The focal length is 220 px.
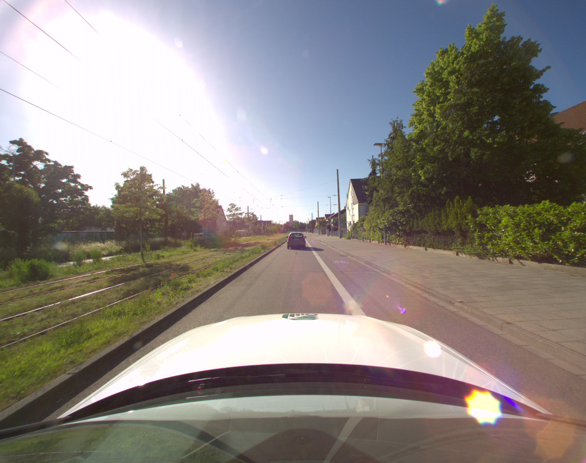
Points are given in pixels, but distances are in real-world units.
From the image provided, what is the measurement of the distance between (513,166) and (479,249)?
5974 millimetres

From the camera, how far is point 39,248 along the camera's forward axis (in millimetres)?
16815

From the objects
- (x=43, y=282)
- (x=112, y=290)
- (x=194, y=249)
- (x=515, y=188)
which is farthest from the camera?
(x=194, y=249)

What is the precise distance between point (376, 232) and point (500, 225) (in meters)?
12.6

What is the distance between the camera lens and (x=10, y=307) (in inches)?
190

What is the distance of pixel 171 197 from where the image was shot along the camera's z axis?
3377cm

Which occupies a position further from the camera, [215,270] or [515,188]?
[515,188]

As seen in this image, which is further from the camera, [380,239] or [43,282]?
[380,239]

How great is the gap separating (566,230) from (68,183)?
3550 cm

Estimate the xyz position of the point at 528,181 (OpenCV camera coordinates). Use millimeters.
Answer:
(11818, -2454, 11227)

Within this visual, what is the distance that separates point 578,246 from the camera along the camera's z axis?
19.2 ft

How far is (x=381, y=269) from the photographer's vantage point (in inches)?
326

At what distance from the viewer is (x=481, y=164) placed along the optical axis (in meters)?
11.3

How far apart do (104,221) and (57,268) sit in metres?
73.9

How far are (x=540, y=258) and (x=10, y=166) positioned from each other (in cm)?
3789

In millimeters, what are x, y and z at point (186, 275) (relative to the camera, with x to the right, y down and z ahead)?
(-3960, 1589, 7880)

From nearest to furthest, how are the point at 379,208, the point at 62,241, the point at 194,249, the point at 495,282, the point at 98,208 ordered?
the point at 495,282, the point at 379,208, the point at 194,249, the point at 62,241, the point at 98,208

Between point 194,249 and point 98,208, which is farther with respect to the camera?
point 98,208

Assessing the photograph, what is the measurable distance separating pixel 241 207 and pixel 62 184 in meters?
20.6

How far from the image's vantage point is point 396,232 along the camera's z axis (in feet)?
53.5

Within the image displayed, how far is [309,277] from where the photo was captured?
7252mm

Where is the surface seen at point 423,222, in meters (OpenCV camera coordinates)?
(7.21, -0.43, 12.53)

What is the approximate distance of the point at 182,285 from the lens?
5.83 metres
